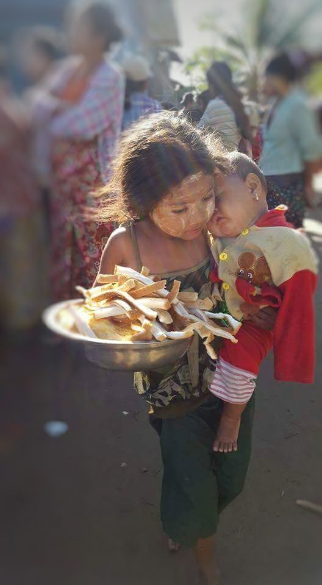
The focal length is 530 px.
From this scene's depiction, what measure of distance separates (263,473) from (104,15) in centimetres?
227

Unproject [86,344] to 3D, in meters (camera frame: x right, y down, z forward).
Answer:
(-0.16, 0.11, 1.13)

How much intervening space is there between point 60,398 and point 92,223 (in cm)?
121

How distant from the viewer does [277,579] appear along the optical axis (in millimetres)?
1641

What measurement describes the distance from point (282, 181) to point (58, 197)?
132 cm

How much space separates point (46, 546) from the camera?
1791mm

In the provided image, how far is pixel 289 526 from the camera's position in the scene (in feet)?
5.87

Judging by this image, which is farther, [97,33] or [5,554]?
[97,33]

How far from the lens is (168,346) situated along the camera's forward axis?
1.13 meters

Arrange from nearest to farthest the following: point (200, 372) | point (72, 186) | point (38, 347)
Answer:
point (200, 372) < point (72, 186) < point (38, 347)

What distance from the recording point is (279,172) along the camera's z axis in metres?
2.04

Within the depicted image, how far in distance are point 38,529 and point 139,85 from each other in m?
2.49

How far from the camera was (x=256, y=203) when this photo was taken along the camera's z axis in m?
1.28

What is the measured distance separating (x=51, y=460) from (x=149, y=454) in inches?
33.1

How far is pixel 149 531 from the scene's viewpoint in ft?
5.89

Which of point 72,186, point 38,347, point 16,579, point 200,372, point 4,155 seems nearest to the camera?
point 200,372

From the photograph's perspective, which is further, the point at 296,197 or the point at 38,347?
the point at 38,347

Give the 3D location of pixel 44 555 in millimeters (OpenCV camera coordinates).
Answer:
(-387, 872, 1758)

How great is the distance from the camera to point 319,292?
4.34 m

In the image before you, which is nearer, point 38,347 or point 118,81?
point 118,81

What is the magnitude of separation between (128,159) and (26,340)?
251cm

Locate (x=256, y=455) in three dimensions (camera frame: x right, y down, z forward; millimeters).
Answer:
(337, 576, 1873)

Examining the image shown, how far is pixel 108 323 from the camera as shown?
3.87ft
